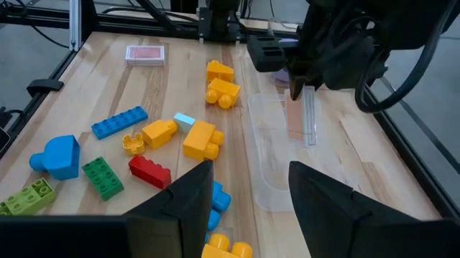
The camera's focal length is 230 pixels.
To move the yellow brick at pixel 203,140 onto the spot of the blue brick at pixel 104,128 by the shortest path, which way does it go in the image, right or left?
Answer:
left
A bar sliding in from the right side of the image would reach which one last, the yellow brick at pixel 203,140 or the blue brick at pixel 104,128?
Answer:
the blue brick
